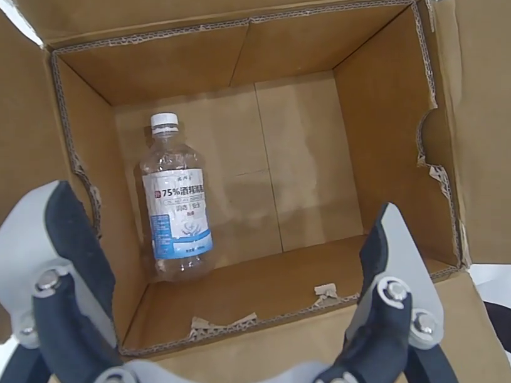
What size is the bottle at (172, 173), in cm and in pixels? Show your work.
Real size ≈ 18.0 cm
Edges: (163, 113), (188, 279)
Size in pixels = √((188 − 163)² + (279 − 113)²) = 168 px
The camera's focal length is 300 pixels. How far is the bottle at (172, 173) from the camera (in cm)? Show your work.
Distance = focal length × real size / size in pixels = 300 × 18.0 / 168 = 32.1 cm
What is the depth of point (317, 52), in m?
0.32
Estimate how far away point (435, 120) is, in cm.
25.4
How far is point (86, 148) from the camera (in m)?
0.24
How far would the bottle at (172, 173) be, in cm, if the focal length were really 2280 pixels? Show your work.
Distance = focal length × real size / size in pixels = 2280 × 18.0 / 168 = 244.3 cm
